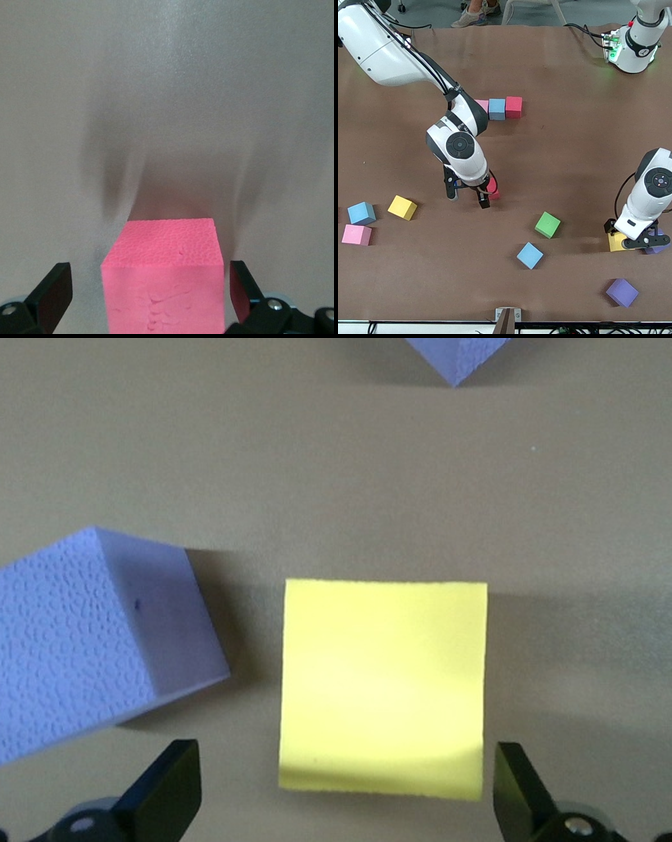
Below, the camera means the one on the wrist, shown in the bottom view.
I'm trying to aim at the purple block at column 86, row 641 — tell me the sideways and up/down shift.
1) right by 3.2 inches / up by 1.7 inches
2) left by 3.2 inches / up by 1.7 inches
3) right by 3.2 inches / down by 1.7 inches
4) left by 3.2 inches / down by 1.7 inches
2)
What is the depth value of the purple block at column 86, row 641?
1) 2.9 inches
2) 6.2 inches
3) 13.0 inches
2)
